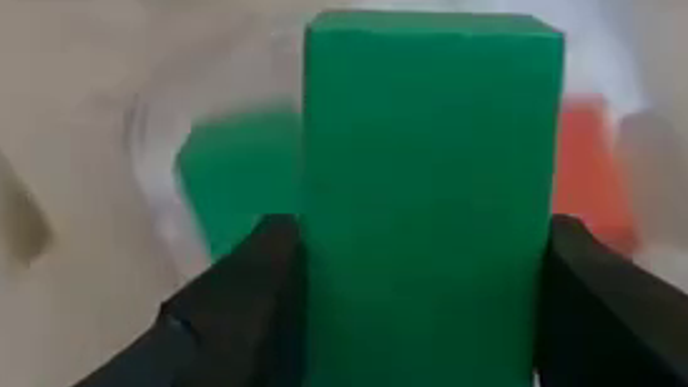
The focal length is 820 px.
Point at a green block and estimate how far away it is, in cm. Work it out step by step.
Location: (433, 86)
Edge pixels: (307, 250), (540, 257)
Span in pixels = √((540 − 307)² + (257 − 250)²) = 233 px
Actual span ≈ 2.7 cm
Depth = focal length × actual span / span in pixels = 820 × 2.7 / 233 = 9.5 cm
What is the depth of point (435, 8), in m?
0.22
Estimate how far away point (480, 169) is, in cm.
9.1
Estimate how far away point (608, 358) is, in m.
0.08
